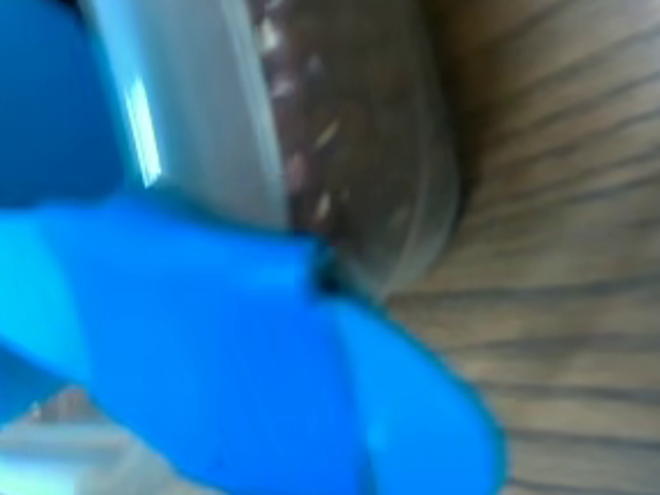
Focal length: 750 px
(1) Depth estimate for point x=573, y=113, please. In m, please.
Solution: 0.123 metres.
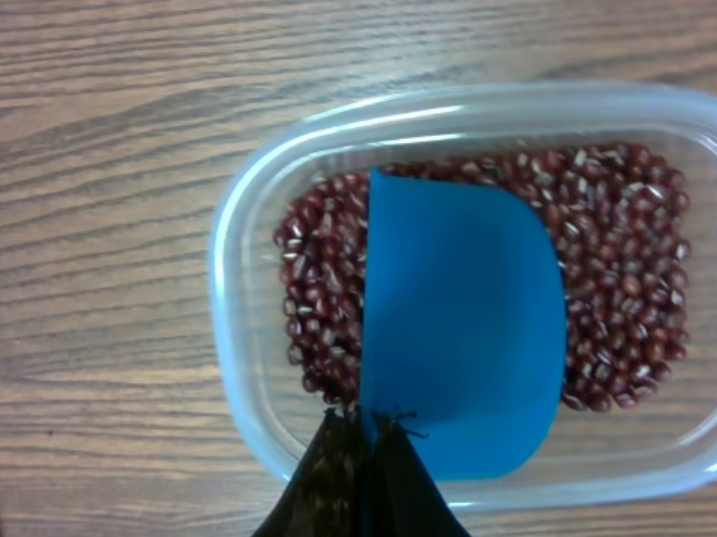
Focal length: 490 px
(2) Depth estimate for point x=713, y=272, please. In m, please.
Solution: 0.195 metres.
